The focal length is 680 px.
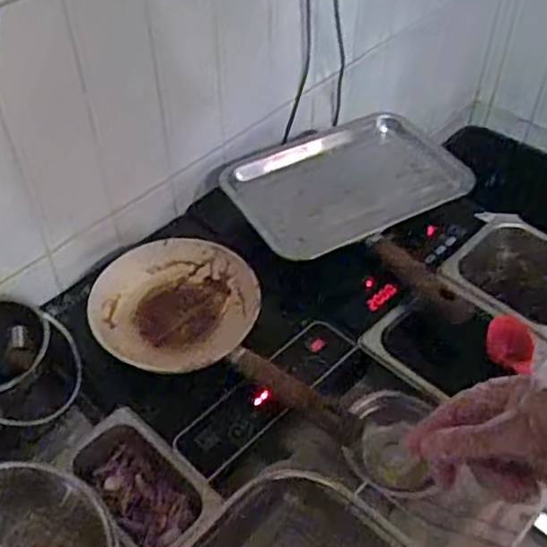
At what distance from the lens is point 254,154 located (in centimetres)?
103.5

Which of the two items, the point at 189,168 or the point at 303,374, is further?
the point at 189,168

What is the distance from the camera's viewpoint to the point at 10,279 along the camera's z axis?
2.659 ft

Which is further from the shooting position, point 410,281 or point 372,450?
point 410,281

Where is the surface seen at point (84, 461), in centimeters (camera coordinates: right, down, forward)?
(-20.9, 20.8, 74.5)

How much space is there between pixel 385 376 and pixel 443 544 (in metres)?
0.20

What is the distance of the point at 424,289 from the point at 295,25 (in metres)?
0.42

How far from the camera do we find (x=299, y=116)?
110.6cm

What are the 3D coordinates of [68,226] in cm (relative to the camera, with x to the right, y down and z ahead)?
(-26.1, -5.9, 85.7)

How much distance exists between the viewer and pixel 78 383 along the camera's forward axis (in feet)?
2.69

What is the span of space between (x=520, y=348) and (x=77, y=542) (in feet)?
1.78

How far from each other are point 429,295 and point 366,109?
809 mm

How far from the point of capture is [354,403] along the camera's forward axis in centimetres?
79.4

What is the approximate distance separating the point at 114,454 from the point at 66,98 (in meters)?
0.41

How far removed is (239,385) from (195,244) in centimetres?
21.3

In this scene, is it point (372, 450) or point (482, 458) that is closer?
point (482, 458)

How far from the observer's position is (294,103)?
42.19 inches

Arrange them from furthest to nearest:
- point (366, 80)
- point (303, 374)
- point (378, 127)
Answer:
point (366, 80) → point (378, 127) → point (303, 374)

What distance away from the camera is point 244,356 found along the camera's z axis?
787mm

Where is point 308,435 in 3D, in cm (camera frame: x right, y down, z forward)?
(4.0, 18.4, 77.4)

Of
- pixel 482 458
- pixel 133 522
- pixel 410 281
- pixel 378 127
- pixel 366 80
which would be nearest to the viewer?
pixel 482 458

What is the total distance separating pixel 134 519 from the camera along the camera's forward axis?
727mm

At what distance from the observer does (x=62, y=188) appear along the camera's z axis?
0.82 metres
